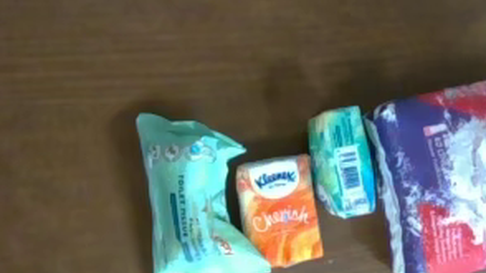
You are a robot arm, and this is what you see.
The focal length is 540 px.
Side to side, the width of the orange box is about 53 millimeters.
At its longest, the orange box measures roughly 77 millimeters.
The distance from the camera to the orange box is 383 millimeters.
